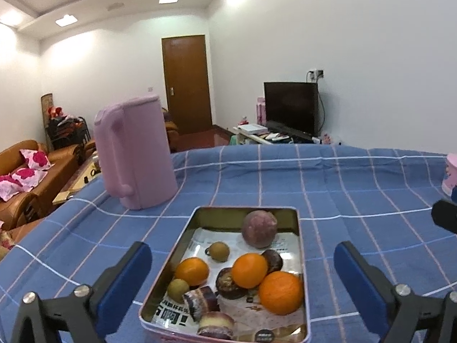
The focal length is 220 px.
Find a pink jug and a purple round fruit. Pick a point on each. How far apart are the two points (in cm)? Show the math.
Pink jug: pixel (131, 138), depth ≈ 35.9 cm
Purple round fruit: pixel (261, 224), depth ≈ 28.0 cm
Gap in the image plane ≈ 26.2 cm
Depth gap = 35.9 - 28.0 = 7.9 cm
Straight-line distance = sqrt(gap in the image plane^2 + depth gap^2) = sqrt(26.2^2 + 7.9^2) = 27.4 cm
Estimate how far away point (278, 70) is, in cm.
211.4
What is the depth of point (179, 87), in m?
3.977
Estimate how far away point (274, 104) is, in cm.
207.1
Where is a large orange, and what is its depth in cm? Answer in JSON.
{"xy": [280, 291], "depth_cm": 19.0}
